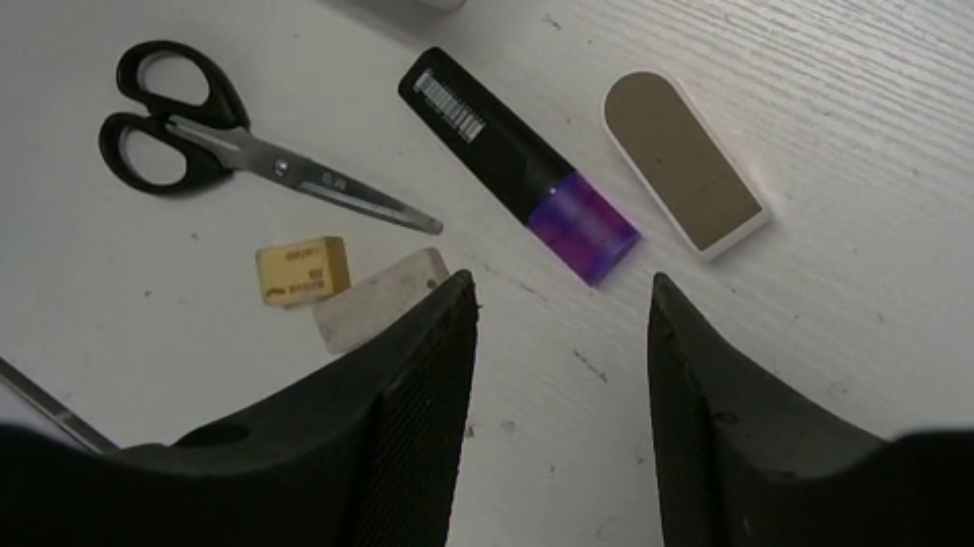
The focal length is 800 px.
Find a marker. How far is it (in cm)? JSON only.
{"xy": [519, 168], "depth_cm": 28.2}
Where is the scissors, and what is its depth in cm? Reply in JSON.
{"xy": [211, 137], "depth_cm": 32.8}
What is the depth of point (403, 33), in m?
0.31
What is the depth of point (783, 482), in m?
0.04
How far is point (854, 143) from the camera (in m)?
0.27
